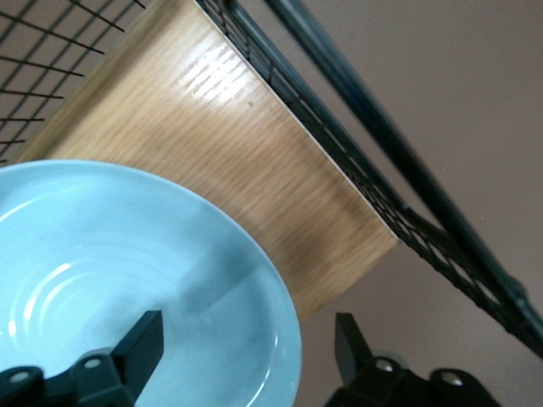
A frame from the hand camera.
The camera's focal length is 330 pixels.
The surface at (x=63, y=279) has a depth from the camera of 154 mm.
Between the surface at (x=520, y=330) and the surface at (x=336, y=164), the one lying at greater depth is the surface at (x=336, y=164).
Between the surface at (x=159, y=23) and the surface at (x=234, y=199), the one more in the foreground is the surface at (x=159, y=23).
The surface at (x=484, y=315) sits 357 mm from the camera.
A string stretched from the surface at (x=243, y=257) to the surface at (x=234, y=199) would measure 27 mm.
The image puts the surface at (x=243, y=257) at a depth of 151 mm.
